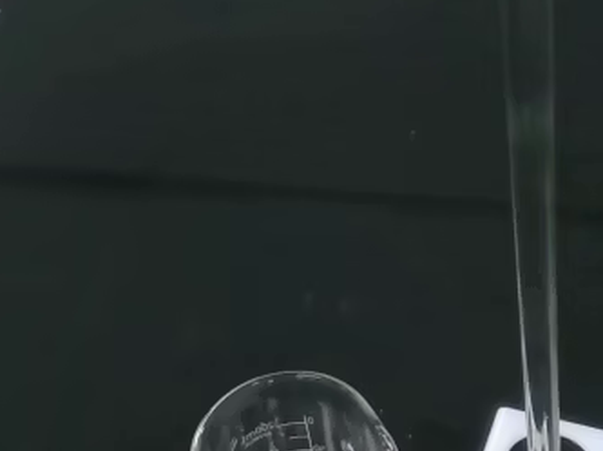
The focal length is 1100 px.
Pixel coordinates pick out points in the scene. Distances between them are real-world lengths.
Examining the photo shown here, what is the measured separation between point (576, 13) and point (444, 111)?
144 mm

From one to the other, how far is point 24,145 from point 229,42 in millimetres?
163

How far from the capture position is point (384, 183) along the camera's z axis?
0.646 meters

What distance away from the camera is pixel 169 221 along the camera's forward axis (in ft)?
2.119

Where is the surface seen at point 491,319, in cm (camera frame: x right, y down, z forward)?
(9.6, 4.7, 55.5)

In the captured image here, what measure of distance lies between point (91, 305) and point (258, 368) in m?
0.107

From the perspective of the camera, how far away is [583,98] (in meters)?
0.685

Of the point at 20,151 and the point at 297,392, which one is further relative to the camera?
the point at 20,151

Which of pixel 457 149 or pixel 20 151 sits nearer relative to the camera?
pixel 457 149

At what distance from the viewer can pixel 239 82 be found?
747 millimetres

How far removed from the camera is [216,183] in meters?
0.666

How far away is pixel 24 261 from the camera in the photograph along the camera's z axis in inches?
24.98

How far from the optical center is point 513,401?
516 mm

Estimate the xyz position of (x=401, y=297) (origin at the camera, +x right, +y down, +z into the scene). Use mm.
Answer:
(52, 38, 575)

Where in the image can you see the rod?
(527,107)

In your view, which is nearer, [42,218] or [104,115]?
[42,218]

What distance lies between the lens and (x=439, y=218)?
0.617 meters

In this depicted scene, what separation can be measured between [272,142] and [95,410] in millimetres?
218
